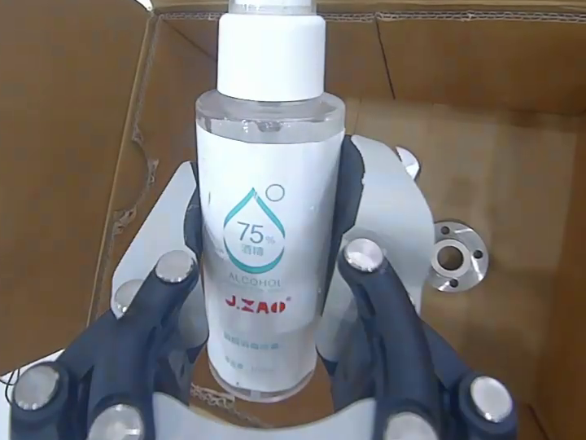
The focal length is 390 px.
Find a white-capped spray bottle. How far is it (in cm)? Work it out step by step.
Position in the image: (271, 131)
Opposite edges: (197, 136), (343, 136)
Apparent size = 343 - 197 = 146 px
Physical size ~ 3.9 cm
Distance from the camera = focal length * physical size / apparent size = 390 * 3.9 / 146 = 10.4 cm
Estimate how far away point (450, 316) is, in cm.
31.5
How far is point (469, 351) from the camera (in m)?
0.308
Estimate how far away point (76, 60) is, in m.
0.203
